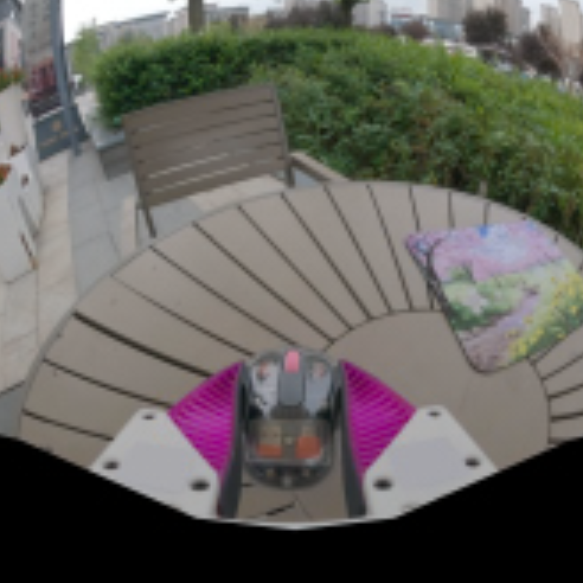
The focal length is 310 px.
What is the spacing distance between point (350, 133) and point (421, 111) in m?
0.63

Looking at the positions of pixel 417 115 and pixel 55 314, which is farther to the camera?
pixel 417 115

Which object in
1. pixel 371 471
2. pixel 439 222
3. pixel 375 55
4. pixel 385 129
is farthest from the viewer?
pixel 375 55

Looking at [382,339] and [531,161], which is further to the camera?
[531,161]

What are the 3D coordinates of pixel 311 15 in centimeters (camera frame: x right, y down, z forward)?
(35.4, -506.6, 407.2)

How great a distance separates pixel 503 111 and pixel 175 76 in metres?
2.98

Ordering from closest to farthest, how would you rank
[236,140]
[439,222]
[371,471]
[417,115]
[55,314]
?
[371,471] → [439,222] → [236,140] → [55,314] → [417,115]

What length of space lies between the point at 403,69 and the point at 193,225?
246.9cm

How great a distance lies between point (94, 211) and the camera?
6.932ft

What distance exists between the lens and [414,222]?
1.391 feet

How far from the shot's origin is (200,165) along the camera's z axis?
841mm

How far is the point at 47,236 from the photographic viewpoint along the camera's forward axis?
1.90m

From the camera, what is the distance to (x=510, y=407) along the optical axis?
218 mm

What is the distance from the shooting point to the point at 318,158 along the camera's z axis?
2215 millimetres

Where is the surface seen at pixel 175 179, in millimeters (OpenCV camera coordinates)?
(-343, -320, 828)

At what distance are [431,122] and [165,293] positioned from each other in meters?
1.84

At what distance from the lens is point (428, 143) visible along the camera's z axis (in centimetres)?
157.1

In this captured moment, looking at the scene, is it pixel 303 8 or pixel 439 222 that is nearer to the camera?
pixel 439 222

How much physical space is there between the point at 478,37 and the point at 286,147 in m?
5.61

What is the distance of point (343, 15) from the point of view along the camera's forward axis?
412.8 centimetres

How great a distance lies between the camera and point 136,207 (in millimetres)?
790

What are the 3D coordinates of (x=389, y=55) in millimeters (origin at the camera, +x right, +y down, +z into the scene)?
(911, -2131, 2136)

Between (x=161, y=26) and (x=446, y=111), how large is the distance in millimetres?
4602
